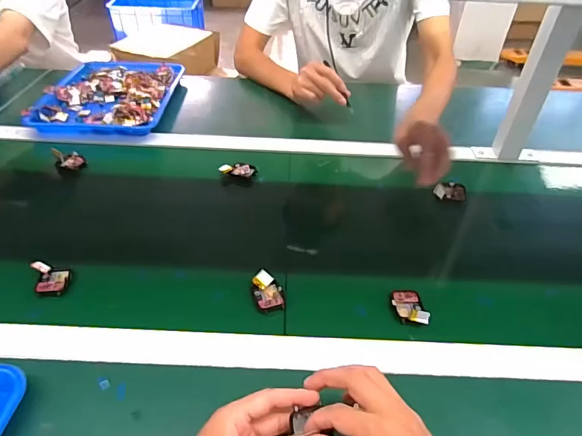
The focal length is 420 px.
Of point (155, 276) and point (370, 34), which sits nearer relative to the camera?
point (155, 276)

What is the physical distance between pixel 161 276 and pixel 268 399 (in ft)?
0.85

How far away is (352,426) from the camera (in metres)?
0.33

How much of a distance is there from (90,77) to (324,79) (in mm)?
524

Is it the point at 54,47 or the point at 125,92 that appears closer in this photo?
the point at 125,92

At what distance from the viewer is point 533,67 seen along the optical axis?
0.67m

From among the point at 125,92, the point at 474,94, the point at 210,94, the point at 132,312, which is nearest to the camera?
the point at 132,312

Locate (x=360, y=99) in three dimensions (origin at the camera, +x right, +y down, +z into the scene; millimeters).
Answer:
(178, -303, 1078)

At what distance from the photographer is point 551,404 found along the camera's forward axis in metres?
0.44

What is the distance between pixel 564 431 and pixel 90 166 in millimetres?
742

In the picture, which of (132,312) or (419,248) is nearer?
(132,312)

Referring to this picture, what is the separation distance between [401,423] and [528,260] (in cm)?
60.1

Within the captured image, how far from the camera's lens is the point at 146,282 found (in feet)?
1.79

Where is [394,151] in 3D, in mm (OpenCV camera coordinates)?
(168, -109, 689)

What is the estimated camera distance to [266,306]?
0.51 m

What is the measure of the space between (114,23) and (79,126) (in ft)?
6.56

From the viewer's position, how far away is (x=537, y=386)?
0.46m

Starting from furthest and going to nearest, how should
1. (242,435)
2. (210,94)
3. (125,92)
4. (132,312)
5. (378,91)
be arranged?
(378,91)
(210,94)
(125,92)
(132,312)
(242,435)

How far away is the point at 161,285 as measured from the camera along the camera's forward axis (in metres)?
0.55

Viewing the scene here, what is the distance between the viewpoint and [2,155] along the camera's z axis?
0.82 m

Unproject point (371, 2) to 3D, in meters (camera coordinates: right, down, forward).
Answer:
(0.175, -0.471, 0.923)

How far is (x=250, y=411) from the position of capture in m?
0.36

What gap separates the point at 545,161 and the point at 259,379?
0.64 m
